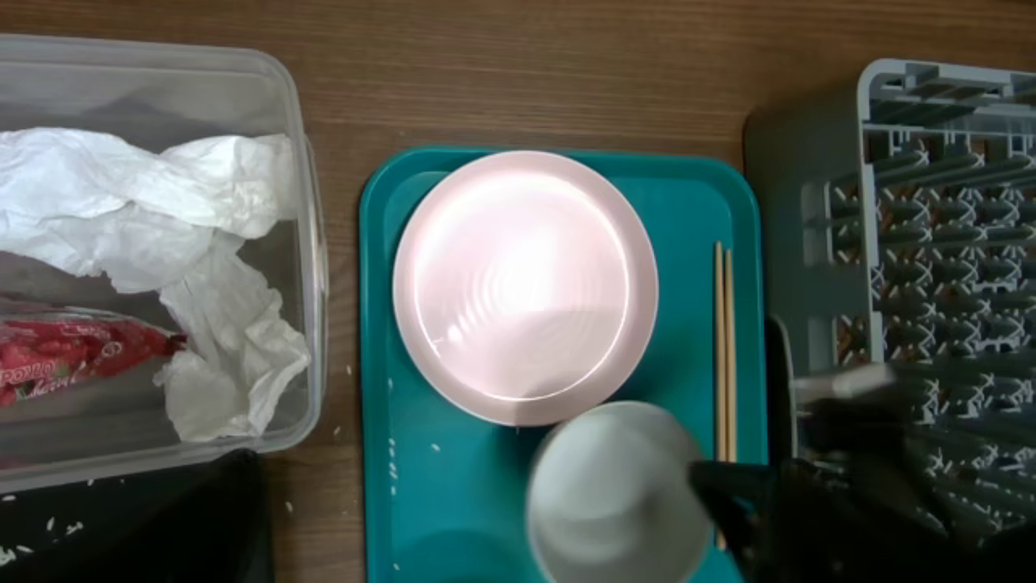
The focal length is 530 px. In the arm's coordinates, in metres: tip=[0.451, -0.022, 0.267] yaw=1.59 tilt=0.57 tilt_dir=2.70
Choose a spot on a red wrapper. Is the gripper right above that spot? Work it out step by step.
Red wrapper: pixel (67, 345)
Spot straight below the gripper: (410, 361)
Error right in the image ~ -0.163 m
Error up in the image ~ 0.012 m
Image right, in the arm's axes = (cos(yaw), sin(yaw)) = (cos(1.59), sin(1.59)) = (-0.019, 1.000)
Image up, in the arm's axes = (-sin(yaw), cos(yaw)) = (-1.000, -0.019)
Move = error right * image right + error up * image up = -0.163 * (-0.019, 1.000) + 0.012 * (-1.000, -0.019) = (-0.009, -0.163) m
Goal = tip + move = (0.451, -0.022) + (-0.009, -0.163) = (0.442, -0.185) m
Distance to move = sqrt((-0.009)**2 + (-0.163)**2) = 0.163 m
Lined up (within 0.02 m)? 0.163 >= 0.02, so no
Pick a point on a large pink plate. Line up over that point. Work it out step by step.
Large pink plate: pixel (526, 276)
Spot straight below the gripper: (410, 361)
Error right in the image ~ 0.082 m
Error up in the image ~ 0.058 m
Image right, in the arm's axes = (cos(yaw), sin(yaw)) = (cos(1.59), sin(1.59)) = (-0.019, 1.000)
Image up, in the arm's axes = (-sin(yaw), cos(yaw)) = (-1.000, -0.019)
Move = error right * image right + error up * image up = 0.082 * (-0.019, 1.000) + 0.058 * (-1.000, -0.019) = (-0.060, 0.081) m
Goal = tip + move = (0.451, -0.022) + (-0.060, 0.081) = (0.391, 0.059) m
Distance to move = sqrt((-0.060)**2 + 0.081**2) = 0.101 m
Already lined up (within 0.02 m)? 0.101 >= 0.02, so no
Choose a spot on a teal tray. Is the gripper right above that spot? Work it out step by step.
Teal tray: pixel (444, 509)
Spot straight below the gripper: (410, 361)
Error right in the image ~ 0.027 m
Error up in the image ~ -0.104 m
Image right, in the arm's axes = (cos(yaw), sin(yaw)) = (cos(1.59), sin(1.59)) = (-0.019, 1.000)
Image up, in the arm's axes = (-sin(yaw), cos(yaw)) = (-1.000, -0.019)
Move = error right * image right + error up * image up = 0.027 * (-0.019, 1.000) + (-0.104) * (-1.000, -0.019) = (0.103, 0.029) m
Goal = tip + move = (0.451, -0.022) + (0.103, 0.029) = (0.554, 0.007) m
Distance to move = sqrt(0.103**2 + 0.029**2) = 0.107 m
Lined up (within 0.02 m)? 0.107 >= 0.02, so no
